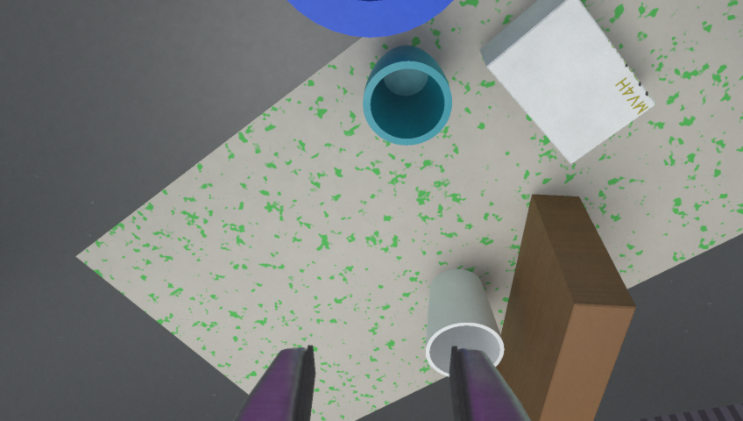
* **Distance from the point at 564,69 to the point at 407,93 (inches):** 3.7 inches
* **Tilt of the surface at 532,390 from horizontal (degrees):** 90 deg
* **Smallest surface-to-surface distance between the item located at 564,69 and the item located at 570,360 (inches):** 1.6 inches
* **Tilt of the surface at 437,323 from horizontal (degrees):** 85 deg
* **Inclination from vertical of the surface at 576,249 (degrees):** 0 deg
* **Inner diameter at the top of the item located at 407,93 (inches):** 1.6 inches
